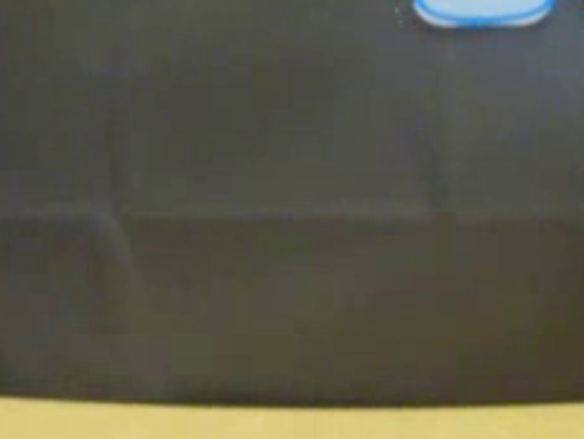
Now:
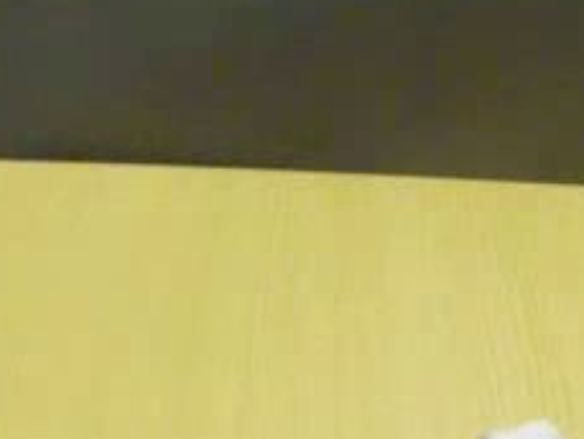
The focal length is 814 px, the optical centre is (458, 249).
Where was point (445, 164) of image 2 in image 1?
[483, 392]
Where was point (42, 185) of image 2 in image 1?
[192, 416]
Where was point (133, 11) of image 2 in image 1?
[250, 294]
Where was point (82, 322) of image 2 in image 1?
out of view
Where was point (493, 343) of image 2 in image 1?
out of view
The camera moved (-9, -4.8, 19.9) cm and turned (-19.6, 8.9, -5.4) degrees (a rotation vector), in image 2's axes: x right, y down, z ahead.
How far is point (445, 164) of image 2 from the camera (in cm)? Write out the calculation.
Same point in image 1: (483, 392)
Lens distortion: too large to triangulate
Estimated depth ≈ 56.9 cm
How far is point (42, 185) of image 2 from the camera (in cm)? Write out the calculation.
Same point in image 1: (192, 416)
Lens distortion: too large to triangulate
Estimated depth ≈ 48.4 cm
